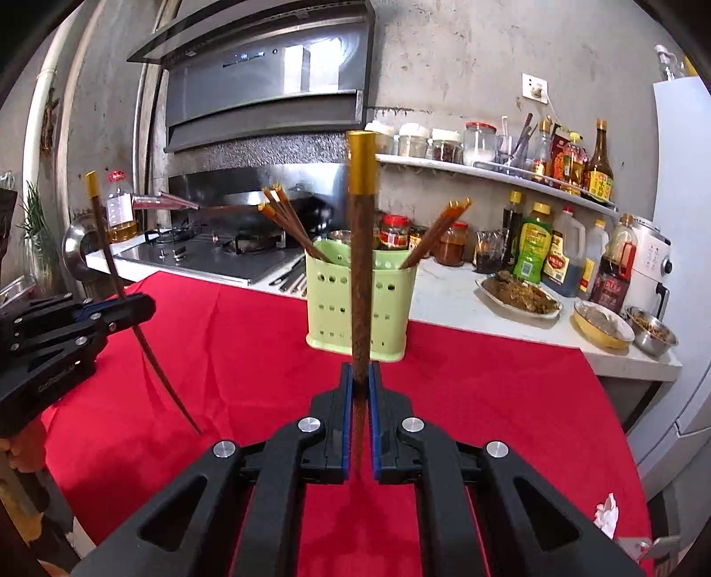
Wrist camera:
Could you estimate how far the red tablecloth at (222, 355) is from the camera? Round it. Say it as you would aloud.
Thirty-four centimetres.
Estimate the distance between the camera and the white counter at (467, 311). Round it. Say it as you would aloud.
Fifty-two centimetres.
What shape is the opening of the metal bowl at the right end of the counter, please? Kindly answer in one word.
Round
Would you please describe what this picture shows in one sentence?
Two black grippers each hold a brown chopstick with a gold-coloured end over a red cloth, with a light green container of chopsticks, a stove and a counter full of bottles and jars behind them.
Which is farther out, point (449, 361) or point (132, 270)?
Point (132, 270).
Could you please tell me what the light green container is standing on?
The light green container is standing on a red cloth.
